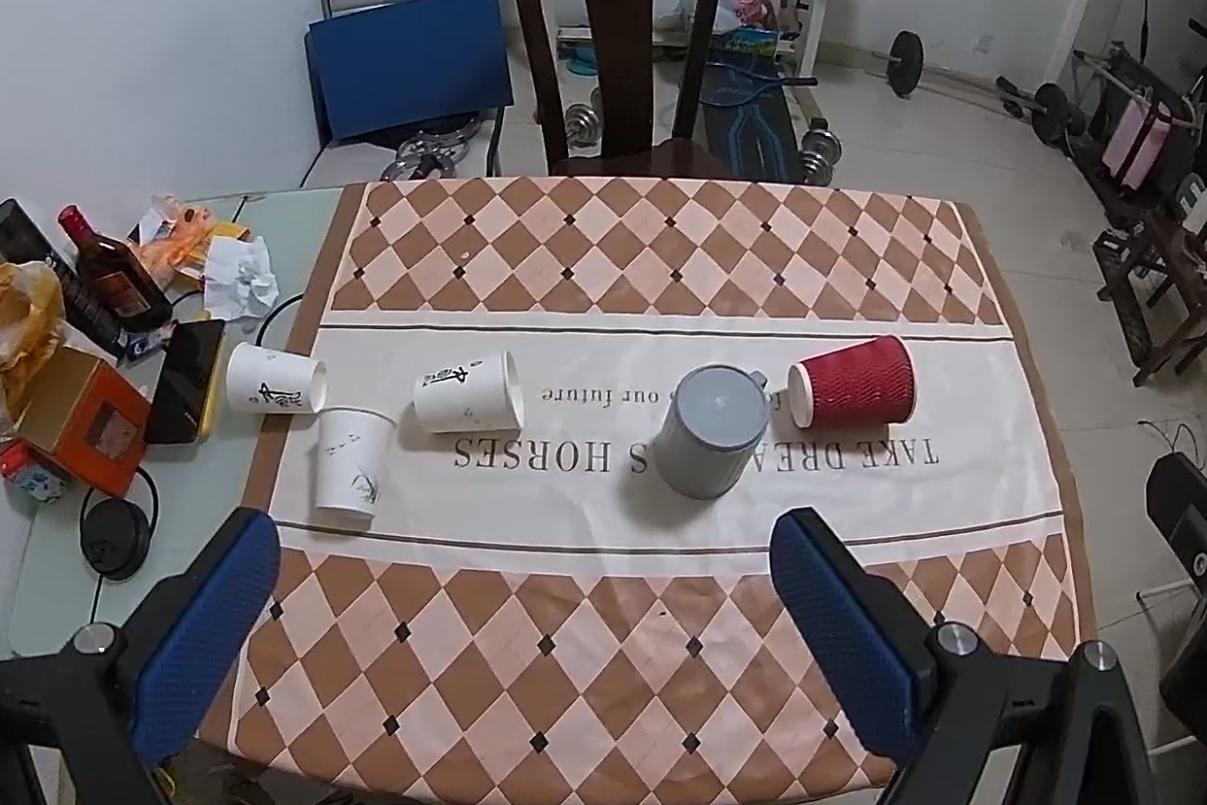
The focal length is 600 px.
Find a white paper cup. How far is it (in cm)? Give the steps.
Position in the image: (476, 395)
Edge pixels: (415, 411), (519, 389)
Apparent size = √((519 - 415)² + (411 - 389)²) = 106 px
True size ≈ 10.1 cm
Distance from the camera = focal length · true size / apparent size = 600 · 10.1 / 106 = 57.2 cm
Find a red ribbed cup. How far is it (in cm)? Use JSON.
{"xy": [858, 385], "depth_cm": 49.3}
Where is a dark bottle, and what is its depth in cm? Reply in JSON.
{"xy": [104, 263], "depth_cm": 59.2}
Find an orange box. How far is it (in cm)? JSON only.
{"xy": [87, 417], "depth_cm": 49.6}
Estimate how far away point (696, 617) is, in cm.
46.0
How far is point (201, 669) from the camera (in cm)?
7.6
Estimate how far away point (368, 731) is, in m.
0.420
